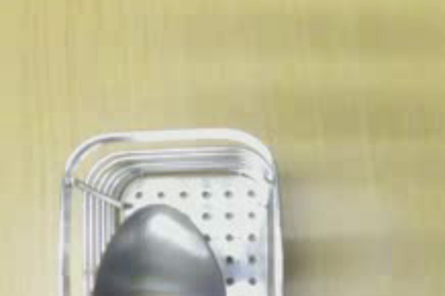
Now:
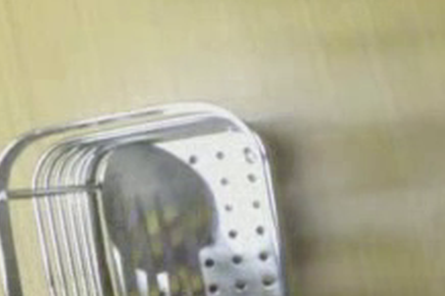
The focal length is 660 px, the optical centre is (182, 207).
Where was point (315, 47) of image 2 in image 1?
[319, 122]
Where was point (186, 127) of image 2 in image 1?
[209, 163]
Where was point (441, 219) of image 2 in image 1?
[402, 273]
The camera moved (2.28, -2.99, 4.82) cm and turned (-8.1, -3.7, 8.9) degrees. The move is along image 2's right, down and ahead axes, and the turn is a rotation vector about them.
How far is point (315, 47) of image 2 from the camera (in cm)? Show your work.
In image 1: (319, 122)
Lens distortion: too large to triangulate
Estimated depth ≈ 26.1 cm
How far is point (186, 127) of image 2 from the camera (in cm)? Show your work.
In image 1: (209, 163)
Lens distortion: too large to triangulate
Estimated depth ≈ 25.9 cm
